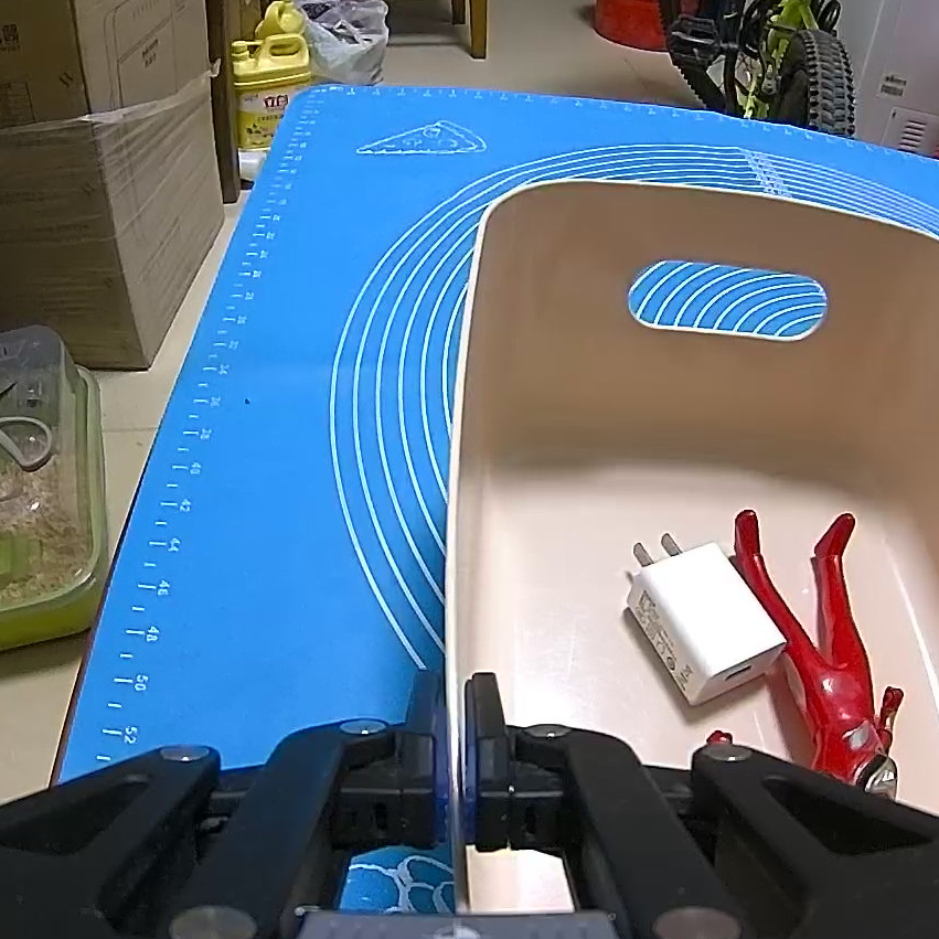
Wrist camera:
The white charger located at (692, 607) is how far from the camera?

26.6 centimeters

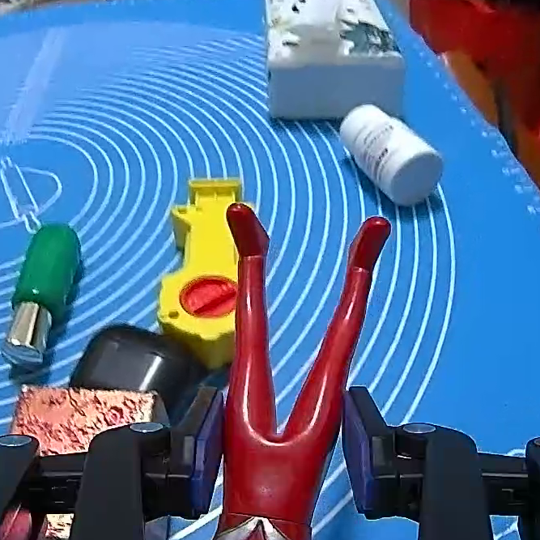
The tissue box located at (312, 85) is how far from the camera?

38.9 centimeters

